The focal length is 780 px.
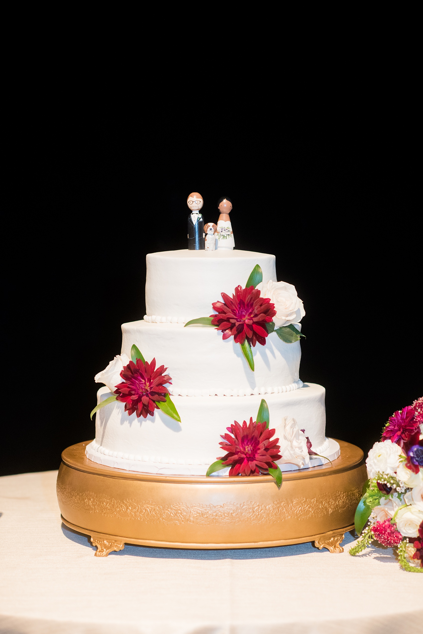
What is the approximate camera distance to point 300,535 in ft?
10.7

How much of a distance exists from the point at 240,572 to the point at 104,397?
102 cm

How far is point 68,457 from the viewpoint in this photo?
3.64m

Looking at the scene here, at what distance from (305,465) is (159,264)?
3.68 feet

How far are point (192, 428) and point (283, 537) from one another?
581 millimetres

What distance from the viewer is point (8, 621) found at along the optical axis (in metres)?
2.67

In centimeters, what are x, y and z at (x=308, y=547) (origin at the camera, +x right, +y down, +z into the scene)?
(43, 102, 347)

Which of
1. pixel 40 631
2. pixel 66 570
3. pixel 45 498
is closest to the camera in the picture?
pixel 40 631

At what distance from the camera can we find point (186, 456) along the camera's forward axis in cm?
332

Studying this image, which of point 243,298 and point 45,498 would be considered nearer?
point 243,298

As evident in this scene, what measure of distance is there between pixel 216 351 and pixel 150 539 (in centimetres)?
83

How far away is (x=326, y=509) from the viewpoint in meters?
3.31

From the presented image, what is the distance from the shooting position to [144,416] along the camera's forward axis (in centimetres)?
336

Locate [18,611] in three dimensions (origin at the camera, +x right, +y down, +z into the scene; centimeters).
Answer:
(-67, 102, 271)

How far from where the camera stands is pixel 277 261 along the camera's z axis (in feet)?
18.1

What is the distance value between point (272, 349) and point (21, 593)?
144 cm

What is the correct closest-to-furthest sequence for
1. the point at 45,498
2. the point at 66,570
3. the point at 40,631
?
the point at 40,631 < the point at 66,570 < the point at 45,498

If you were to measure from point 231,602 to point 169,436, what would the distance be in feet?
2.60

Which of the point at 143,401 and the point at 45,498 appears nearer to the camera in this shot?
the point at 143,401

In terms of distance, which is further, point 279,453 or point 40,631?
point 279,453

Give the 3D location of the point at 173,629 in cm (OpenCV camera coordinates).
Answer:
(-13, 104, 260)

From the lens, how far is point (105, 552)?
10.9 ft

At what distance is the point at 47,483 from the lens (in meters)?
4.68
